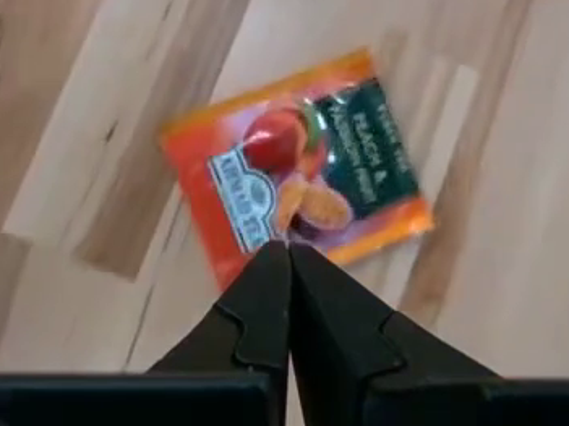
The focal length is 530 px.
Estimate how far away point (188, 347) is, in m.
0.064
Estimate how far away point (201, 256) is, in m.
0.171
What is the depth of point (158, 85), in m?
0.170
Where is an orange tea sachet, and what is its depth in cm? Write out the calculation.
Pixel: (287, 157)
Edge pixels: (194, 217), (399, 137)
Apparent size = sqrt((399 - 194)**2 + (217 - 137)**2) = 220 px
Physical size ~ 7.5 cm
Distance from the camera = focal length * physical size / apparent size = 530 * 7.5 / 220 = 18.1 cm
